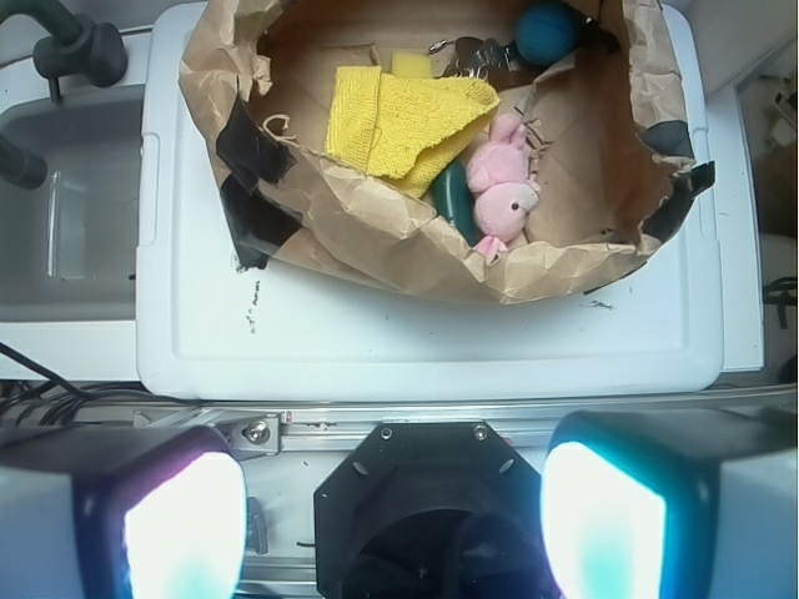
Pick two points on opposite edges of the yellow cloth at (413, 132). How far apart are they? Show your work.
True size ≈ 8.6 cm
Edge pixels: (330, 119), (469, 142)
Apparent size = √((469 - 330)² + (142 - 119)²) = 141 px
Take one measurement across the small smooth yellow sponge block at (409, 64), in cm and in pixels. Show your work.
True size ≈ 2.6 cm
Edge pixels: (392, 64), (432, 64)
Apparent size = 432 - 392 = 40 px
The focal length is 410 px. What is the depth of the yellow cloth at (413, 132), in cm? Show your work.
Depth = focal length · true size / apparent size = 410 · 8.6 / 141 = 25.0 cm
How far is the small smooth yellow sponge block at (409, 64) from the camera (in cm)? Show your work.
Depth = focal length · true size / apparent size = 410 · 2.6 / 40 = 26.6 cm
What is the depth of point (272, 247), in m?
0.24
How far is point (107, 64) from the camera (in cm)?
27.6
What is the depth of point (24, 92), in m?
0.29
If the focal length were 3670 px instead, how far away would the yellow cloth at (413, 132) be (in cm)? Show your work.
Depth = focal length · true size / apparent size = 3670 · 8.6 / 141 = 223.8 cm
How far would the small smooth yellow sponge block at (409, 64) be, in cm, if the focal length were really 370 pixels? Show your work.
Depth = focal length · true size / apparent size = 370 · 2.6 / 40 = 24.1 cm
